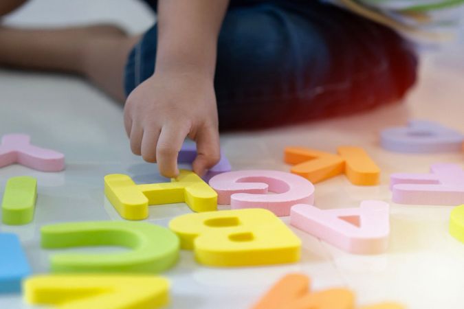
Question: Give me a length estimate for the foam alphabet letter at pixel (113, 233). Report lengths in cm. Round it.
Answer: 9

Question: I need the length of the yellow foam letter at pixel (236, 237). Report lengths in cm. Round it.
Answer: 9

